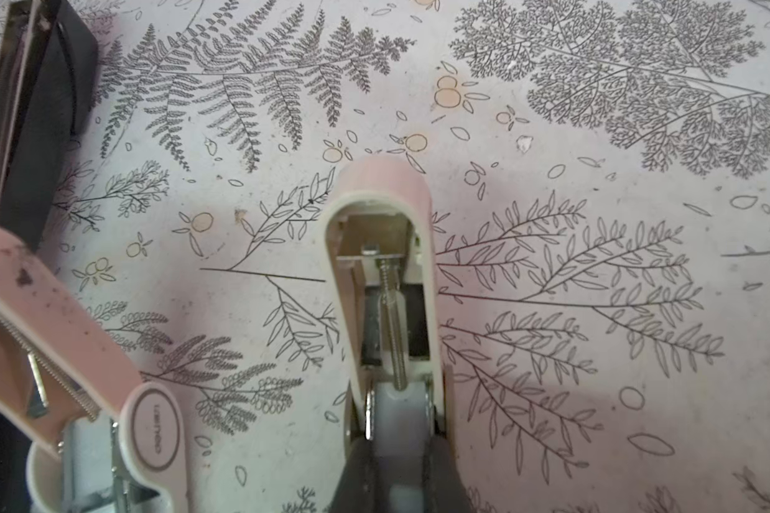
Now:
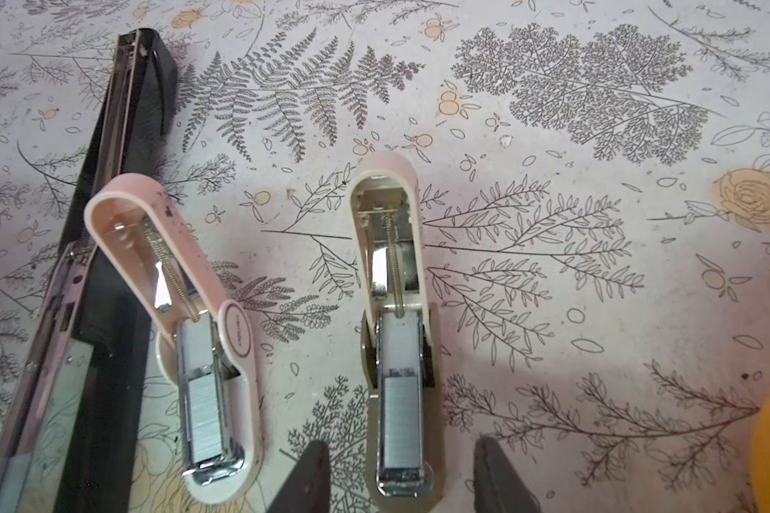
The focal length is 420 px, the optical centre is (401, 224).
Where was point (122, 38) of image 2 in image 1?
[15, 7]
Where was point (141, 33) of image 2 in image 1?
[41, 0]
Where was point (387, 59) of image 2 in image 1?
[366, 33]
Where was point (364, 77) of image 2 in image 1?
[338, 57]
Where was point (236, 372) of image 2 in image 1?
[152, 492]
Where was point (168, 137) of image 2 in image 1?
[83, 137]
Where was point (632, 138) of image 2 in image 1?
[693, 140]
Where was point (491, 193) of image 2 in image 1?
[508, 216]
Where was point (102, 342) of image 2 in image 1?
out of view
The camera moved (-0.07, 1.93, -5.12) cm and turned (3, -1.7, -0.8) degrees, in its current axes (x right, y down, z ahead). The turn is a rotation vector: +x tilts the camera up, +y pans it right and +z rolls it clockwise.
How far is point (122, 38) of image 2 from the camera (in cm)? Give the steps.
In image 1: (15, 7)
Lens distortion: small, but non-square pixels can throw off triangulation
Depth ≈ 25.2 cm
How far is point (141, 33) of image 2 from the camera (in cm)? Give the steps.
In image 1: (41, 0)
Lens distortion: small, but non-square pixels can throw off triangulation
Depth ≈ 25.2 cm
